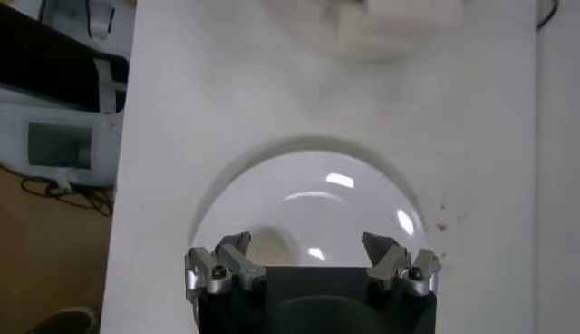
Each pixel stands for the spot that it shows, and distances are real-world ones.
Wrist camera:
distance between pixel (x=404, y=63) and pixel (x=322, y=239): 27.4cm
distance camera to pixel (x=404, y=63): 42.3cm
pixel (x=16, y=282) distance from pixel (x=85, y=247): 23.2cm
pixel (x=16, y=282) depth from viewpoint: 97.6cm
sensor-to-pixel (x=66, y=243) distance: 100.0cm
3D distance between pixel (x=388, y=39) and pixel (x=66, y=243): 117.2cm
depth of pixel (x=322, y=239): 39.3cm
